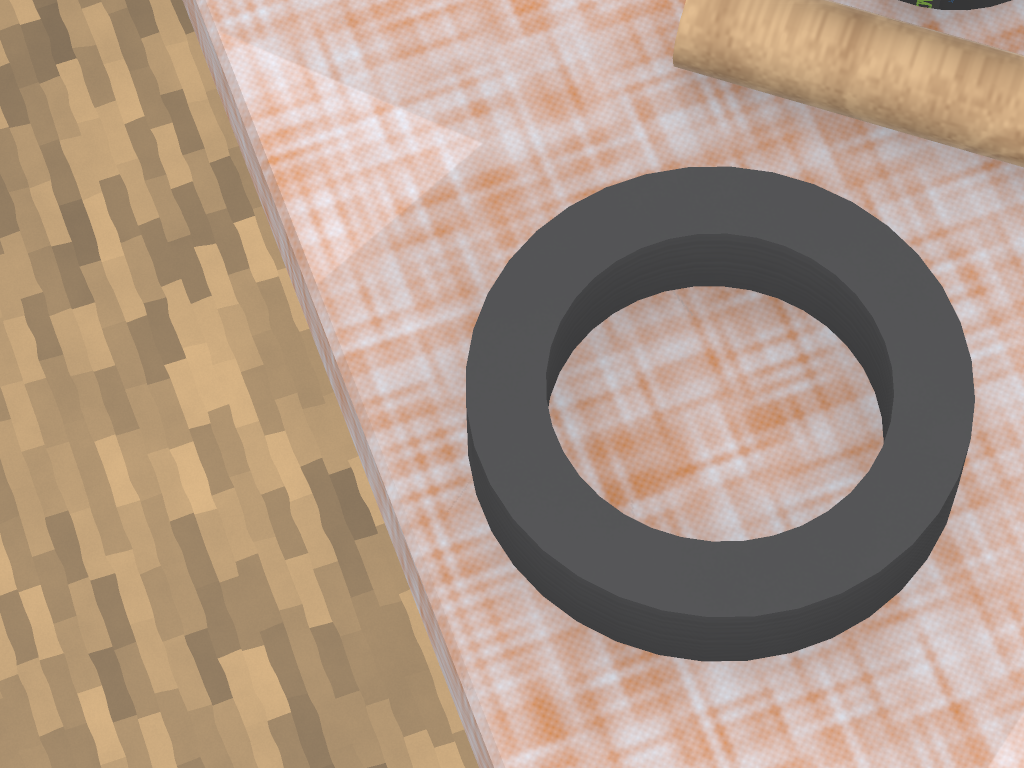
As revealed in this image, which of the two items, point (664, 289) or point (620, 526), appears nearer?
point (620, 526)

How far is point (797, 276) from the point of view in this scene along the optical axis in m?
0.738

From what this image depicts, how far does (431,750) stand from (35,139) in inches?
14.62

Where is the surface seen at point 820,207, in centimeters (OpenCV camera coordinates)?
(6.9, -4.0, 73.4)

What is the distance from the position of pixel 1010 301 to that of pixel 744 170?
6.9 cm

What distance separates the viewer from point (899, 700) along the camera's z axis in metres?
0.705

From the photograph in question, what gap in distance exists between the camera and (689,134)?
2.532 feet

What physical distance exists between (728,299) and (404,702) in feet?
2.359

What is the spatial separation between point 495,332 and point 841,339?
0.083 metres

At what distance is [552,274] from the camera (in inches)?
28.61

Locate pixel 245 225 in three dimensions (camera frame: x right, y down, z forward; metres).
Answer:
(-0.127, -0.076, 1.559)

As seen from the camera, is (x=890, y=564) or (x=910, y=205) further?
(x=910, y=205)

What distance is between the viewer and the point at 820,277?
28.82 inches

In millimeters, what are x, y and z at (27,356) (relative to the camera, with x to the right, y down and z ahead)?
(-226, -13, 1527)

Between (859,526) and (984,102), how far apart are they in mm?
113

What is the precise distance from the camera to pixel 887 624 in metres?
0.713

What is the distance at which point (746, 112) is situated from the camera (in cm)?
77.5

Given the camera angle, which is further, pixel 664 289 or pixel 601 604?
pixel 664 289

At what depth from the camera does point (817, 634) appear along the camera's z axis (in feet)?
2.317

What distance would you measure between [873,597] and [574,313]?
92 mm

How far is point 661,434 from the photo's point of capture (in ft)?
2.412
